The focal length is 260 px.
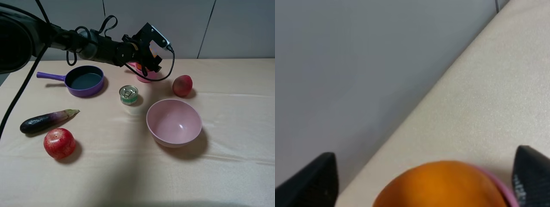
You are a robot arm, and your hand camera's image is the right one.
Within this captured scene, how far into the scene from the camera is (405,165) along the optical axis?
0.814 feet

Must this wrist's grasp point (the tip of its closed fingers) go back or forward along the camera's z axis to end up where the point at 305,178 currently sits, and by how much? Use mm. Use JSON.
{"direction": "back", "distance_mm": 26}

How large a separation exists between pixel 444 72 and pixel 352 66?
120 millimetres

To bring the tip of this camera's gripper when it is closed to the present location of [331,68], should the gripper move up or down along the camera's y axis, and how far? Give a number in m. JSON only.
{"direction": "up", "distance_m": 0.060}

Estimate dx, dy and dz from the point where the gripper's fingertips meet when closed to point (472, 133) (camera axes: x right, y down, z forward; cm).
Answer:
(4.9, -0.4, 11.5)

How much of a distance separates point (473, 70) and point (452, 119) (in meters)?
0.061

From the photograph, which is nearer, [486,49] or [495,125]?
[495,125]

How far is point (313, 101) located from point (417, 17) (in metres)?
0.124

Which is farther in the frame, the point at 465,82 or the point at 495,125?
the point at 465,82

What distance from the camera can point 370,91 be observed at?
254 millimetres

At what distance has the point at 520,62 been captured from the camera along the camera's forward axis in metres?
0.261

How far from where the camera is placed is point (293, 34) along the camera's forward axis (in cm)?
18.4

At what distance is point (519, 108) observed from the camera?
0.768 ft

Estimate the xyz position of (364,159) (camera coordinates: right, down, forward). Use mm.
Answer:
(-55, 58, 281)

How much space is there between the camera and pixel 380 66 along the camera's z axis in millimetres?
249

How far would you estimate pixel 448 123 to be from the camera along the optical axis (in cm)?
25.5

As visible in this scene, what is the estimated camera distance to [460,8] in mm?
288

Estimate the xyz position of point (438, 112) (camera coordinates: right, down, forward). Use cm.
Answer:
(2.4, 0.8, 26.7)

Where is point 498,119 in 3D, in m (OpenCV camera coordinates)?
(0.075, 0.013, 0.237)

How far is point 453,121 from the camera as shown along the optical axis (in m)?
0.254

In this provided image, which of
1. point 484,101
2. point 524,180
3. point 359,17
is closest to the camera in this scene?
point 524,180

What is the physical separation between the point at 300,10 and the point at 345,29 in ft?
0.122

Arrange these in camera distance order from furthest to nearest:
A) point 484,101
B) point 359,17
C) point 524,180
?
point 484,101
point 359,17
point 524,180

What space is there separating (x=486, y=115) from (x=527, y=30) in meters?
0.109

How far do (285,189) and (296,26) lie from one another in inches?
5.13

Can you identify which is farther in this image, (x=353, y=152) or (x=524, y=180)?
(x=353, y=152)

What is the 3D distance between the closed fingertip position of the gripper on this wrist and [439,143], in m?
0.124
